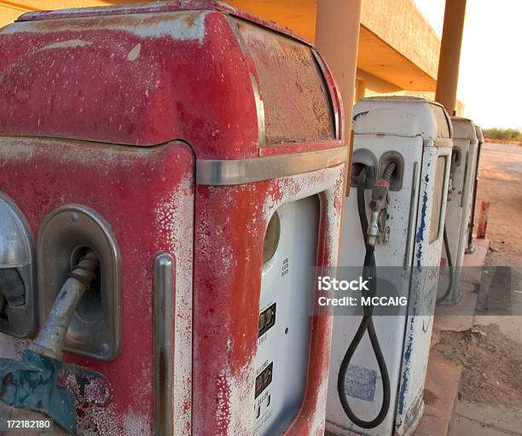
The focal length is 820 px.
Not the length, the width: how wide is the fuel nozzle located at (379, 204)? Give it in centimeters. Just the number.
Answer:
6.7
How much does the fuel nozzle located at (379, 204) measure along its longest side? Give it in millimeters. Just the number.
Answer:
337
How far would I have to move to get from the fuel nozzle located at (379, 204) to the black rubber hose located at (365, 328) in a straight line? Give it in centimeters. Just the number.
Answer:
50.6
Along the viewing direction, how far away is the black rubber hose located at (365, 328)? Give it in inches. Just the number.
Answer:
131.0
